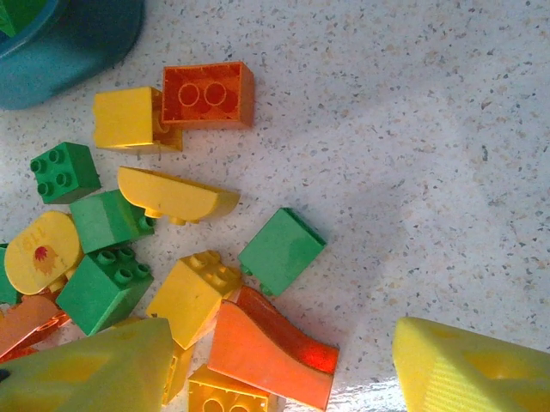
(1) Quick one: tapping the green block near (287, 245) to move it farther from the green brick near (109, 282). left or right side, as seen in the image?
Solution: left
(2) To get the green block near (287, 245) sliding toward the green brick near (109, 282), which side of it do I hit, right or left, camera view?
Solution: right
